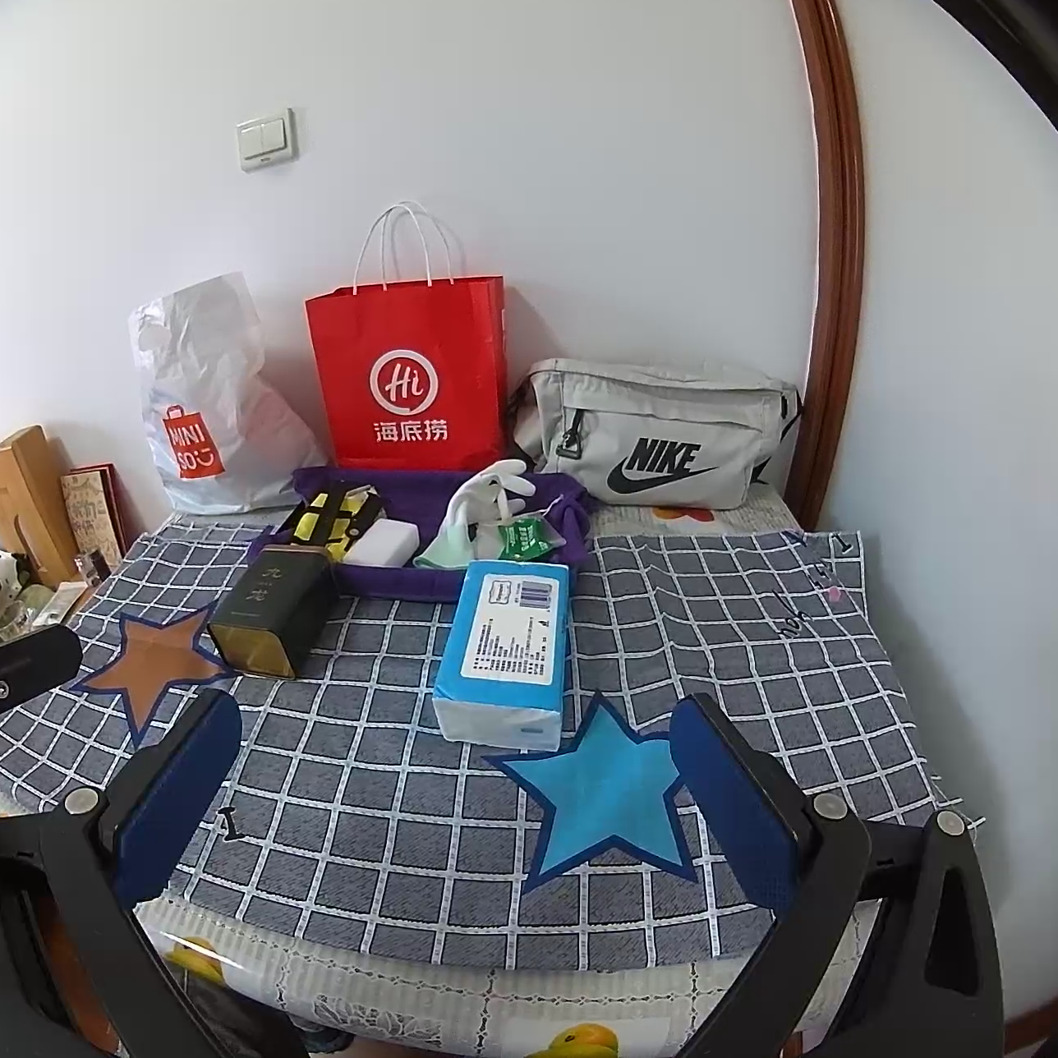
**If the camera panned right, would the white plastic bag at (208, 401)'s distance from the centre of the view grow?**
Yes.

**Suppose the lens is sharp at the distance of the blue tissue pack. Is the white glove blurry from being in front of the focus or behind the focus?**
Behind the focus.

